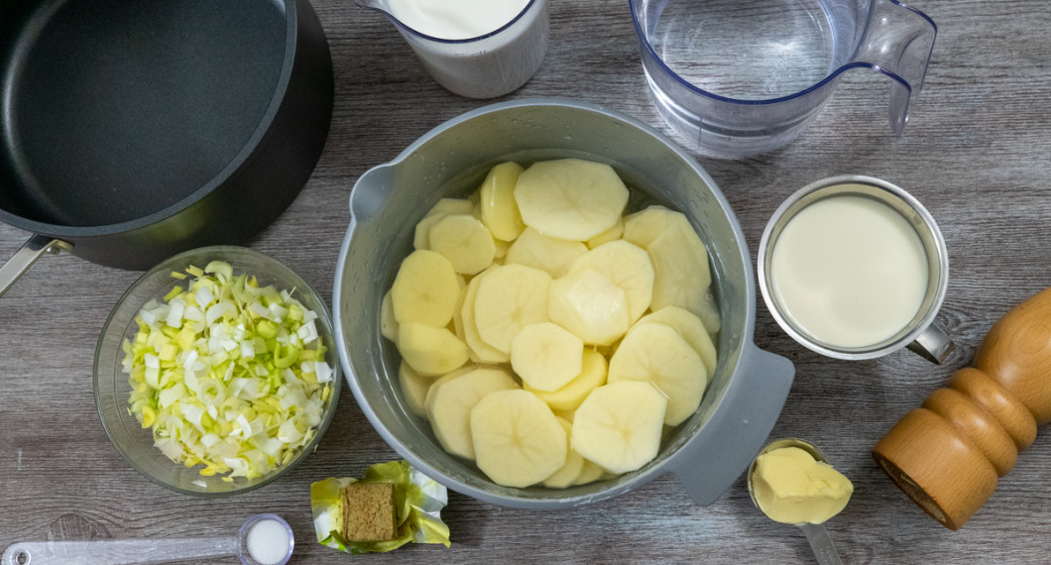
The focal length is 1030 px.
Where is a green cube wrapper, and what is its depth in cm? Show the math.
Pixel: (407, 506)
Edges: (313, 511), (444, 506)
Apparent size = √((444 - 313)² + (511 - 506)²) = 131 px
Physical size ≈ 7.7 cm
Distance from the camera = focal length · physical size / apparent size = 1030 · 7.7 / 131 = 60.5 cm
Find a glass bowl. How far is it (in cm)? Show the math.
Pixel: (122, 389)
Edges: (130, 464), (272, 259)
Apparent size = √((272 - 130)² + (464 - 259)²) = 249 px
Physical size ≈ 14.9 cm
Distance from the camera = focal length · physical size / apparent size = 1030 · 14.9 / 249 = 61.6 cm
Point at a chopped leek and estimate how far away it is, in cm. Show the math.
Pixel: (227, 373)
Edges: (173, 275), (286, 461)
Apparent size = √((286 - 173)² + (461 - 275)²) = 218 px
Physical size ≈ 12.7 cm
Distance from the camera = focal length · physical size / apparent size = 1030 · 12.7 / 218 = 60.0 cm
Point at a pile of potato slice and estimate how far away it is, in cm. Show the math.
Pixel: (554, 325)
Edges: (387, 294), (715, 354)
Apparent size = √((715 - 387)² + (354 - 294)²) = 333 px
Physical size ≈ 18.4 cm
Distance from the camera = focal length · physical size / apparent size = 1030 · 18.4 / 333 = 56.9 cm
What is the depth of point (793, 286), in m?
0.585
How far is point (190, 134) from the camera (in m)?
0.633
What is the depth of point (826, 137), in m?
0.630
